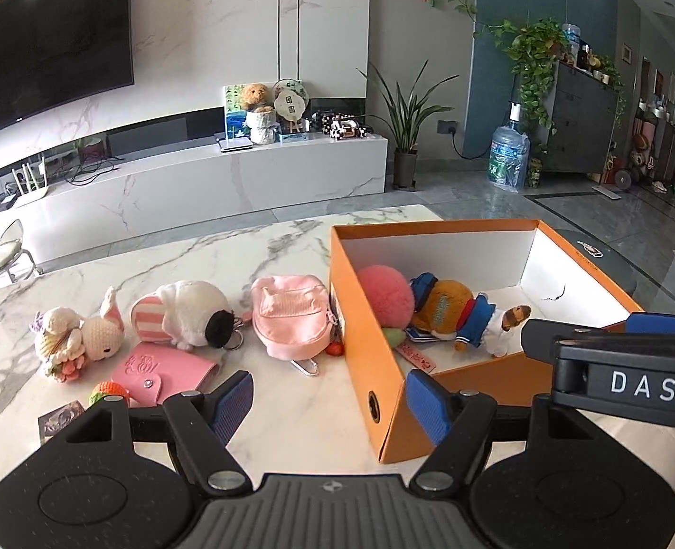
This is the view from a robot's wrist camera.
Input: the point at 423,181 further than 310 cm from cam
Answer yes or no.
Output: No
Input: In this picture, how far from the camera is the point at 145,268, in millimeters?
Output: The camera is 510 mm from the point at 145,268.
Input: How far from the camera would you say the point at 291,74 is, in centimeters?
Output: Somewhere near 158.1 cm.
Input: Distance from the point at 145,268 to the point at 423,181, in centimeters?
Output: It comes to 183.8 cm.
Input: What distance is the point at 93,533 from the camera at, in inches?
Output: Looks like 1.4 in.
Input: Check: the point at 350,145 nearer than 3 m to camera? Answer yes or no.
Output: Yes
